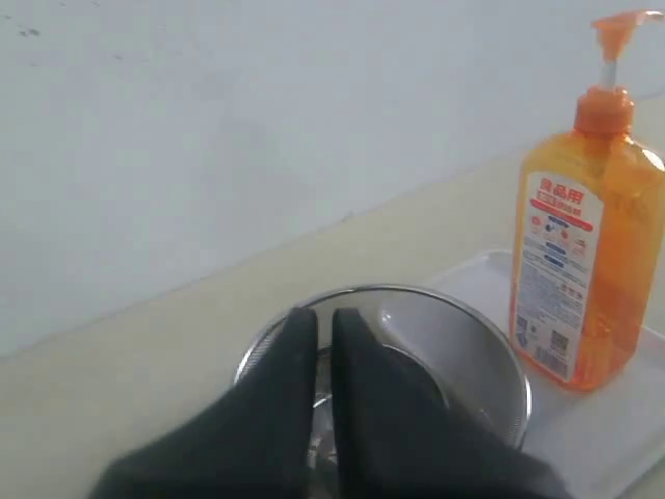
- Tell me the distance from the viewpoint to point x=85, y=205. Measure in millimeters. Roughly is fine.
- Depth: 537 mm.
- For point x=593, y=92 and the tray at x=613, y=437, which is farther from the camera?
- My answer is the tray at x=613, y=437.
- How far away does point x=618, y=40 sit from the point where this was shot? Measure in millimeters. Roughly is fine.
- It's about 294 mm away.
